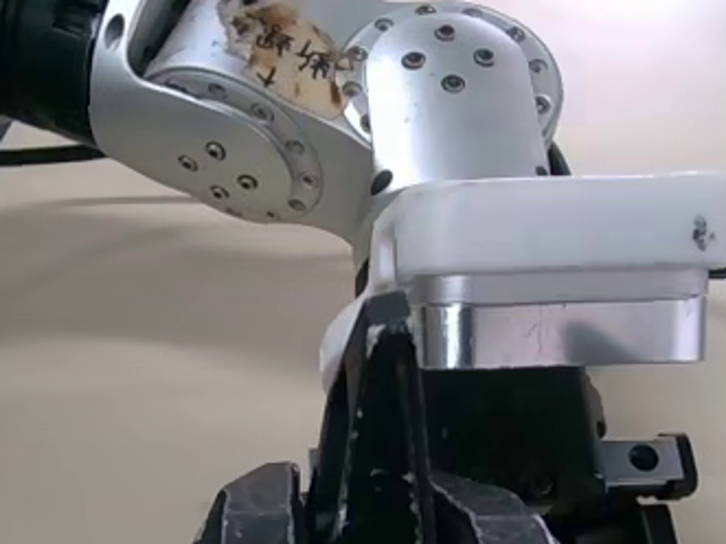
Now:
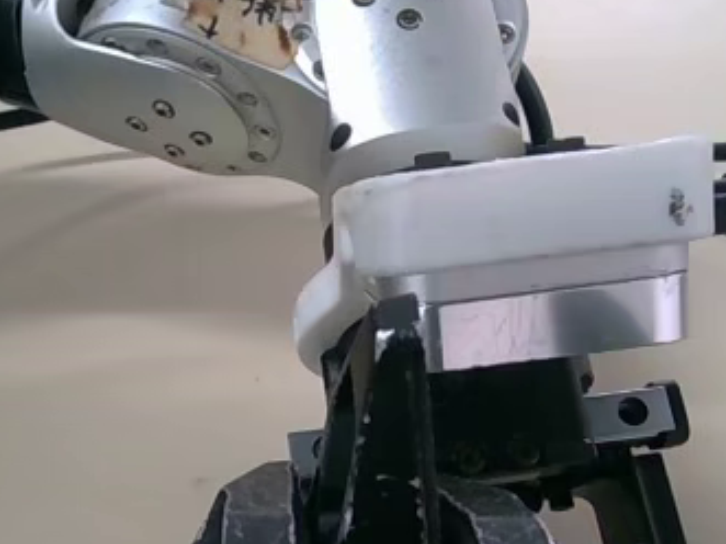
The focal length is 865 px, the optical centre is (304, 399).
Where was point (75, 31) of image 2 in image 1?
[142, 72]
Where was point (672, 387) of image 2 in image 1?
[682, 438]
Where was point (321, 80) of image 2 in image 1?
[367, 131]
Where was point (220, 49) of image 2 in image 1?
[275, 97]
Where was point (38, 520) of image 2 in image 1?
[45, 531]
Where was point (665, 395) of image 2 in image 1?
[676, 446]
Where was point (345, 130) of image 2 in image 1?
[386, 176]
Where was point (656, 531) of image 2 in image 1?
out of view
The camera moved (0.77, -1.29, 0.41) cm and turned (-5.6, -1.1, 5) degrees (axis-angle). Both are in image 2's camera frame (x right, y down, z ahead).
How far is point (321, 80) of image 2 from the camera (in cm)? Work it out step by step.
Same point in image 1: (367, 131)
Lens distortion: small
Corrected for the turn = (367, 131) rotated by (5.6, 1.1, -5) degrees = (358, 29)
Disparity in y = 29 - 80 = -51 px
Pixels from centre = 29 - 399 = -370 px
Depth = (focal length * move down - pixels from centre * move ahead) / disparity = (865 * (-1.29) - (-370) * 0.41) / (-51) = (-1115.85 - (-151.7)) / (-51) = -964.15 / (-51) = 18.9 cm
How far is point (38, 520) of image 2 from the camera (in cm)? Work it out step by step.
Same point in image 1: (45, 531)
Lens distortion: small
Corrected for the turn = (45, 531) rotated by (5.6, 1.1, -5) degrees = (74, 466)
Disparity in y = 466 - 520 = -54 px
Pixels from centre = 466 - 399 = 67 px
Depth = (focal length * move down - pixels from centre * move ahead) / disparity = (865 * (-1.29) - 67 * 0.41) / (-54) = (-1115.85 - 27.47) / (-54) = -1143.32 / (-54) = 21.2 cm
